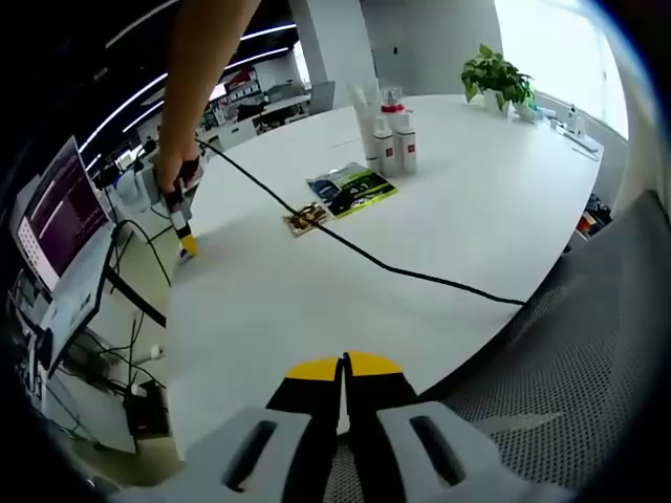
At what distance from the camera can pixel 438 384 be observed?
0.517 feet

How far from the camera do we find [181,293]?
0.957ft

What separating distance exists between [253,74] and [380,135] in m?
5.504

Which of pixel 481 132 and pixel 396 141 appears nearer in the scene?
pixel 396 141

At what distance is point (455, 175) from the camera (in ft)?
1.190

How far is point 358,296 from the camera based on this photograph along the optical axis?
235 mm

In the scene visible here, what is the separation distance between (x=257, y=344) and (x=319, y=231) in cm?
18.0

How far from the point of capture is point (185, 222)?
311mm

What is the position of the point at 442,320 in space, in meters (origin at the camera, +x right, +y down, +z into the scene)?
(0.102, 0.068, 0.194)

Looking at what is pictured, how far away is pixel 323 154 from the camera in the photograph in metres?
0.532

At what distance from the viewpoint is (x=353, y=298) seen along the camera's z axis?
234mm

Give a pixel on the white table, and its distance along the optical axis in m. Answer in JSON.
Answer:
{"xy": [315, 304], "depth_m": 0.238}

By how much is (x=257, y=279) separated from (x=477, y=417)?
0.986ft

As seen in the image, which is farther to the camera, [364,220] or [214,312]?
[364,220]

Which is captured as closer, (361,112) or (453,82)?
(361,112)

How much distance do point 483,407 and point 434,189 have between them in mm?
327

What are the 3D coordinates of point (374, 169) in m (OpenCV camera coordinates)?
(0.067, -0.155, 0.393)

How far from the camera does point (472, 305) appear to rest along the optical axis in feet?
0.640
